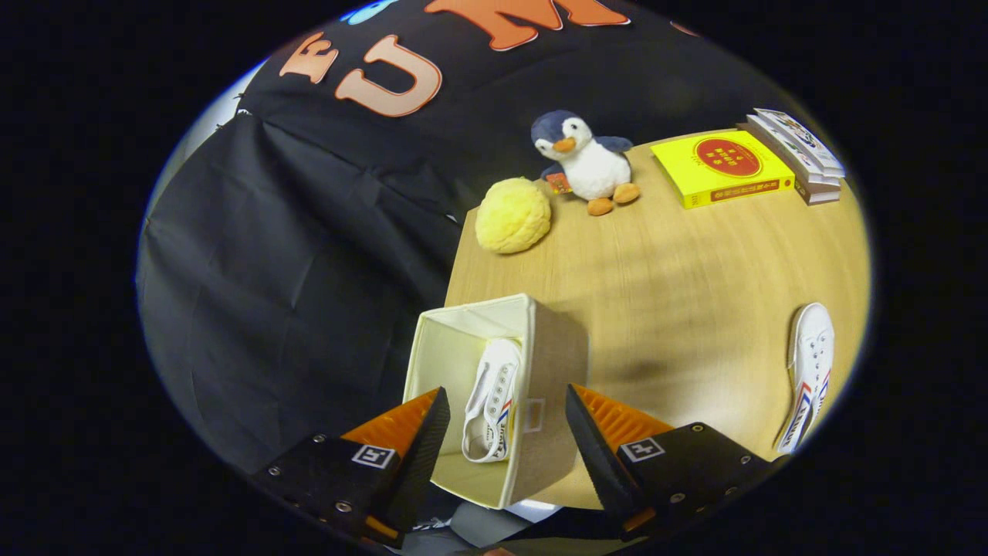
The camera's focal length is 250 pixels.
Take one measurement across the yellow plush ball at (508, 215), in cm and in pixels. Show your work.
Actual size: about 14.4 cm
Opposite edges: (477, 215), (550, 215)
Apparent size = 550 - 477 = 73 px
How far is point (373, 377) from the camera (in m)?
0.779
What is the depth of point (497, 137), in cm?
60.7
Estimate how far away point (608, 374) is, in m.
0.317
